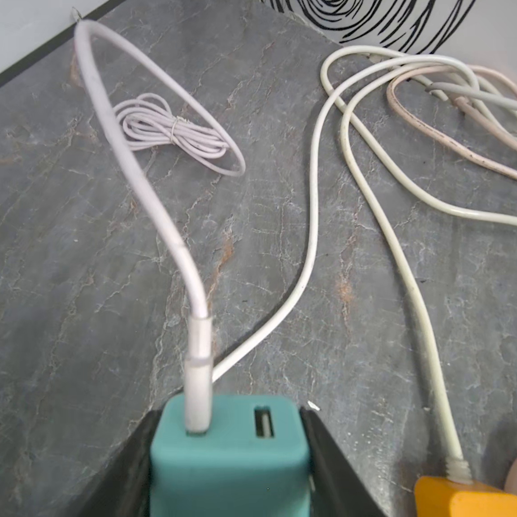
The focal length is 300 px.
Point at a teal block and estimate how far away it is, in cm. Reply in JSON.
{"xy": [223, 473], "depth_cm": 7.1}
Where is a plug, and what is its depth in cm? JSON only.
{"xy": [442, 497], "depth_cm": 17.4}
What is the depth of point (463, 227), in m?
0.271
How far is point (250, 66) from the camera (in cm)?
33.0
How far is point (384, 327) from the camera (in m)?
0.233
